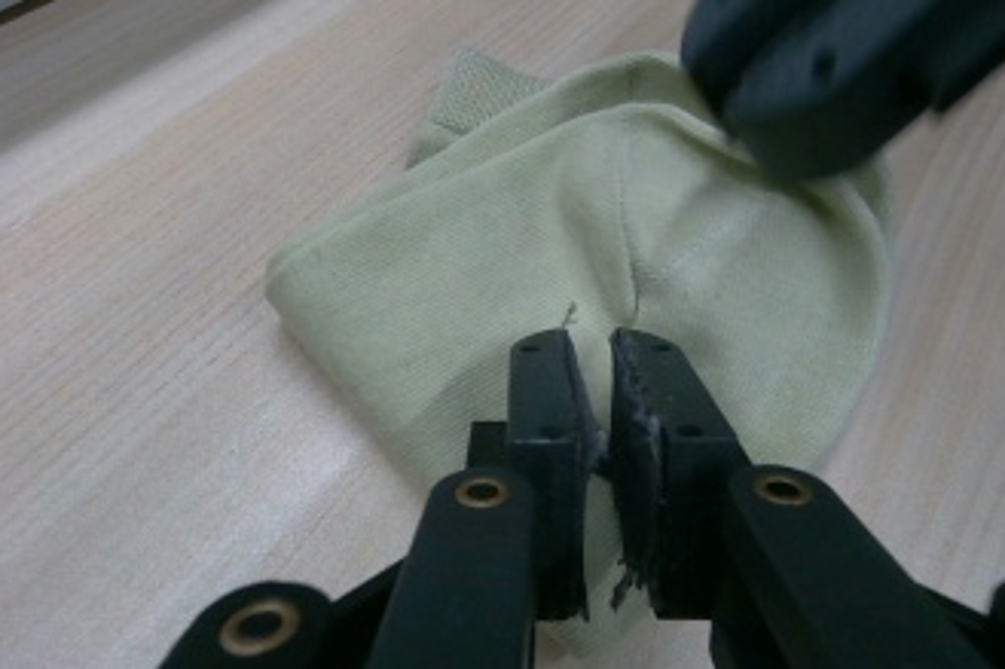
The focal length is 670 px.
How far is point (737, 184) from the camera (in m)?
0.132
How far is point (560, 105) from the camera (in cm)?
13.1
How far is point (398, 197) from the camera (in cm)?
11.7
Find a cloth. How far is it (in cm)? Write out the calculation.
Location: (578, 200)
Endpoints: (270, 267), (887, 267)
Apparent size = 887 - 270 = 617 px
Physical size: about 11.4 cm
Distance = focal length * physical size / apparent size = 670 * 11.4 / 617 = 12.4 cm
